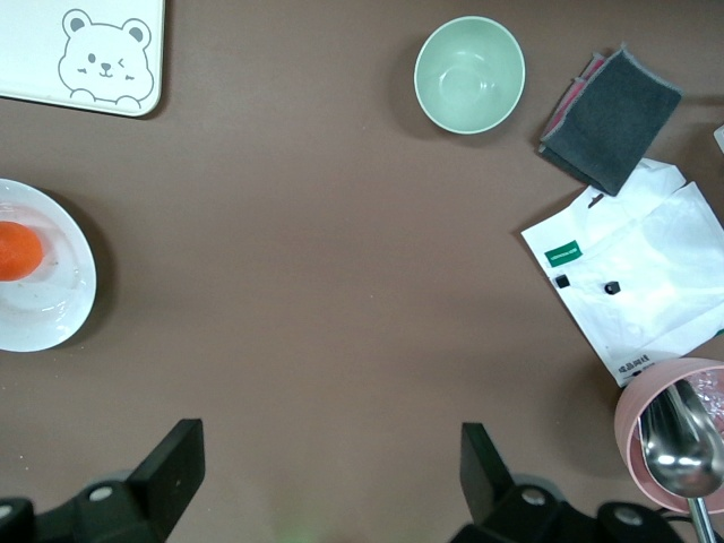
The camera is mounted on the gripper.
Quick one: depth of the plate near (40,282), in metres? 0.584
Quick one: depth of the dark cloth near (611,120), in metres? 0.521
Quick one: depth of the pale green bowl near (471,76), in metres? 0.517
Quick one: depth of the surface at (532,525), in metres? 0.095
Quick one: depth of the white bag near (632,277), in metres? 0.569
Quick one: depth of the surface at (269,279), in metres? 0.583
